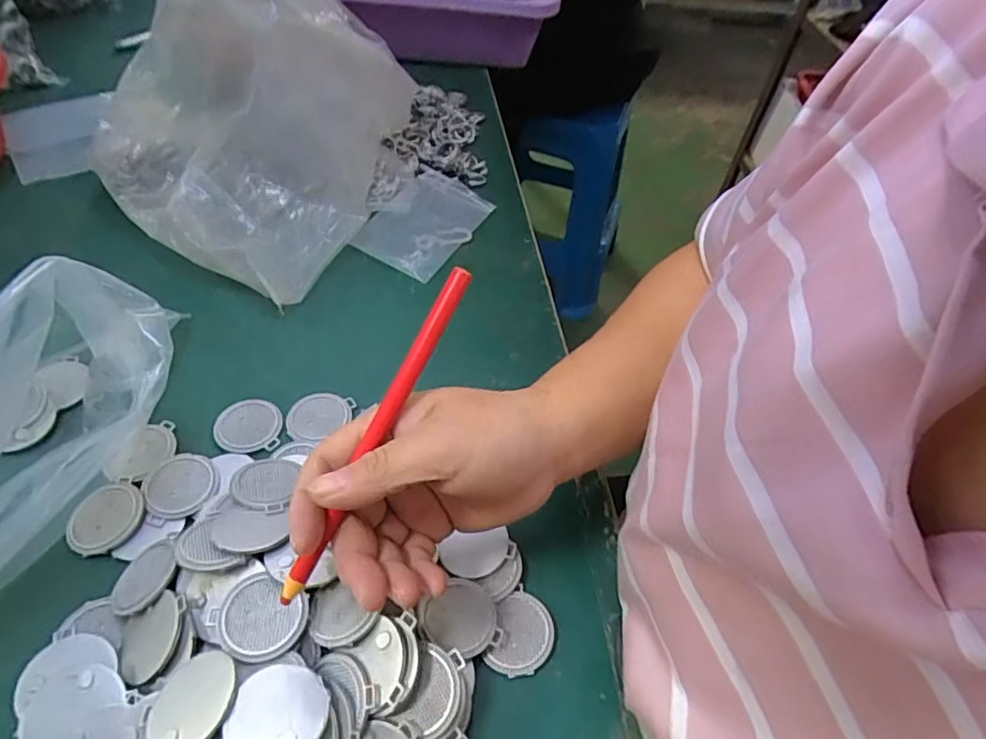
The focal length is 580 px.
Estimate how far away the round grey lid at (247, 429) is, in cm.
37.1
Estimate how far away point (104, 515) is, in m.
0.321
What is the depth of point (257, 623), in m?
0.274
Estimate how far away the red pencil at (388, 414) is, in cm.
25.1
